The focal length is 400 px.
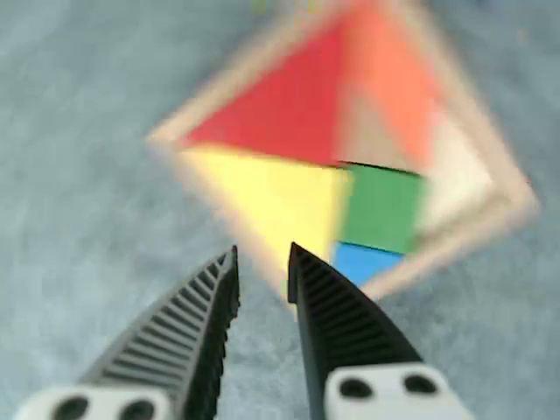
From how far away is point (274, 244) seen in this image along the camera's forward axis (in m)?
0.170

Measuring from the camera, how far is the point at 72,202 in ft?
0.586

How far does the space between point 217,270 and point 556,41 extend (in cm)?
15.2

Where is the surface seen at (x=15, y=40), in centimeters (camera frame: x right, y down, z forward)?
(-10.4, -6.7, 16.2)

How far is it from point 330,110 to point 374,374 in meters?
0.103

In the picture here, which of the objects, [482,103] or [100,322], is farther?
[100,322]

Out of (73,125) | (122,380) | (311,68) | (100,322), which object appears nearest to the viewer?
(122,380)

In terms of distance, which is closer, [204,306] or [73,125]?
[204,306]

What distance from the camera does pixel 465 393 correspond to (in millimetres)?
202

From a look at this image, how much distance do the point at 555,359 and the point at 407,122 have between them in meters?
0.146

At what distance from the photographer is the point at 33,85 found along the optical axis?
16.7cm

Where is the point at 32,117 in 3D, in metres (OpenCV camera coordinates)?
(-0.102, -0.037, 0.171)

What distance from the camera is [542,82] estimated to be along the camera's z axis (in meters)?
0.155

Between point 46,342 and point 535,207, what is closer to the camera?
point 535,207

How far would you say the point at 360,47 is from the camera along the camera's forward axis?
145 mm

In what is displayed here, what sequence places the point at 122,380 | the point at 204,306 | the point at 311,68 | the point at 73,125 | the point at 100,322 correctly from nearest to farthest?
the point at 122,380, the point at 204,306, the point at 311,68, the point at 73,125, the point at 100,322

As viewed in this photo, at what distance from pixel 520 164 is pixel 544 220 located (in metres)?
0.029

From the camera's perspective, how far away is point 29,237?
18.5 cm

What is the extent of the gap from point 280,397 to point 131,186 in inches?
5.10

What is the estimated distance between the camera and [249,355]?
19.8 centimetres

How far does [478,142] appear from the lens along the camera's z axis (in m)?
0.161

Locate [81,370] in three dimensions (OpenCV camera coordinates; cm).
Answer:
(-9.7, 8.5, 20.6)

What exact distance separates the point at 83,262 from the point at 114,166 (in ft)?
0.163
